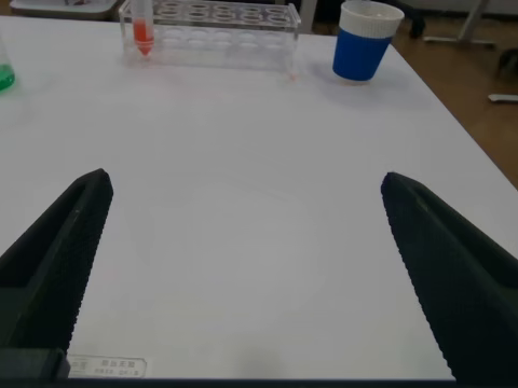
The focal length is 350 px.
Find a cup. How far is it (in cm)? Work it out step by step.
Pixel: (370, 19)
Endpoints: (337, 37), (389, 45)
Size in the image = √((389 − 337)² + (45 − 37)²) = 53 px
Physical size ≈ 6.7 cm
Distance from the camera = focal length × physical size ÷ size in the image = 350 × 6.7 ÷ 53 = 44.2 cm
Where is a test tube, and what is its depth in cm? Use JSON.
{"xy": [142, 30], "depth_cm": 47.4}
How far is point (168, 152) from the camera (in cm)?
36.3
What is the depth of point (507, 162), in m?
1.603
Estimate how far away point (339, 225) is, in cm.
30.2
